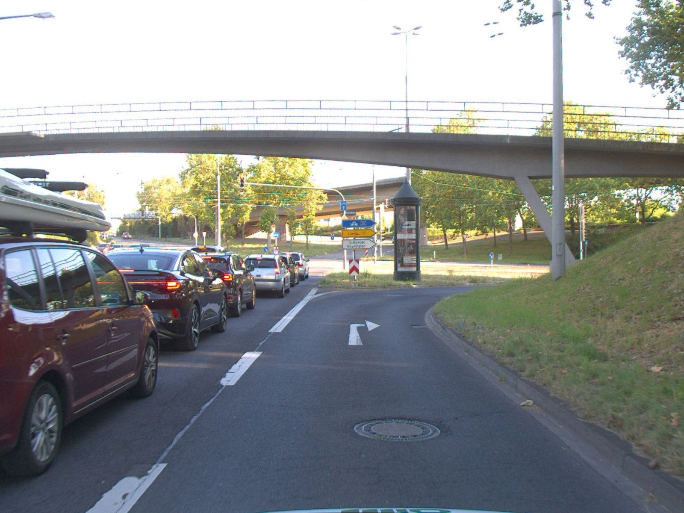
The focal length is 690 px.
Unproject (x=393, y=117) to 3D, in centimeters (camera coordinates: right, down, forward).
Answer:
(241, -614, 3192)

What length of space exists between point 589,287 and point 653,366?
7.83 metres

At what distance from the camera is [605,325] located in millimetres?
11361

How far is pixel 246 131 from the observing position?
29.8m

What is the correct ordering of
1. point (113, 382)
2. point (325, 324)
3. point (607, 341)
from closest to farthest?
point (113, 382)
point (607, 341)
point (325, 324)

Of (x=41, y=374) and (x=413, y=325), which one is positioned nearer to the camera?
(x=41, y=374)

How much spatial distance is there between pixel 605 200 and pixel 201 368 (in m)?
75.8

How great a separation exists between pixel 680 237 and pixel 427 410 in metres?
11.7

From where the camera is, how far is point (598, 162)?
27132mm

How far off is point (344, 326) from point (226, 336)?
292 cm

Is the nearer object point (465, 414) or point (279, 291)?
point (465, 414)

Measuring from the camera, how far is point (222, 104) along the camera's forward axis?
99.3ft

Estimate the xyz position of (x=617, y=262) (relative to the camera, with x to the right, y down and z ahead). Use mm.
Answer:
(6719, 137, 16681)

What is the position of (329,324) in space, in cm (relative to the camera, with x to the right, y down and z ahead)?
(-26, 140, 1483)

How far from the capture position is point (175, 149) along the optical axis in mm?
32359

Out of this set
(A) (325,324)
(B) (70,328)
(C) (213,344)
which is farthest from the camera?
(A) (325,324)

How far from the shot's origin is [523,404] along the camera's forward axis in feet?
22.6

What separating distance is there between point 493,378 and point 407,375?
1.07 meters

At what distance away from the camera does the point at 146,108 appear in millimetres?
31066

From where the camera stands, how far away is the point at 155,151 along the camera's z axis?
110 ft

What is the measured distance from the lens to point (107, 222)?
22.5ft

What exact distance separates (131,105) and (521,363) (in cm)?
2705
